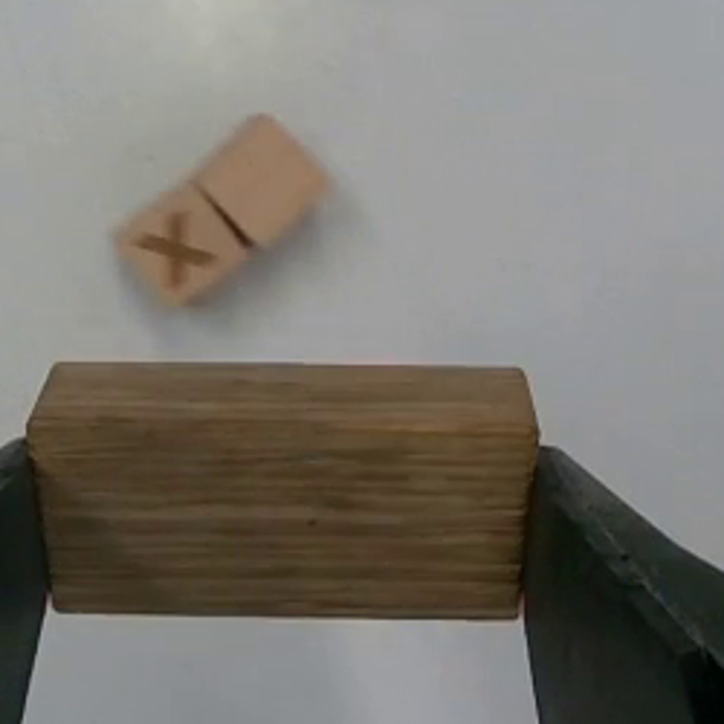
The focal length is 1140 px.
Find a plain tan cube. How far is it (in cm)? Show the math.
Position in the image: (262, 178)
Edge pixels: (227, 144), (300, 218)
Span in pixels = √((300 - 227)² + (218 - 144)²) = 104 px
Actual span ≈ 3.1 cm
Depth = focal length × actual span / span in pixels = 1140 × 3.1 / 104 = 34.0 cm
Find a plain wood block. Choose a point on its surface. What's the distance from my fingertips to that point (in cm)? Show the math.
Where the fingertips would meet: at (286, 465), depth ≈ 14.9 cm
Plain wood block: at (204, 487), depth ≈ 13.6 cm
Forward = object depth - fingertip depth = 13.6 - 14.9 = -1.3 cm
Right of the fingertips ≈ -0.9 cm
Down from the fingertips ≈ 0.1 cm
Straight-line distance = √(forward² + right² + down²) = √((-1.3)² + (-0.9)² + 0.1²) = 1.6 cm
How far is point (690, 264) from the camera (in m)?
0.407
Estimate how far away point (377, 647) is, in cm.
40.7
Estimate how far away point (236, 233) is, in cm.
34.3
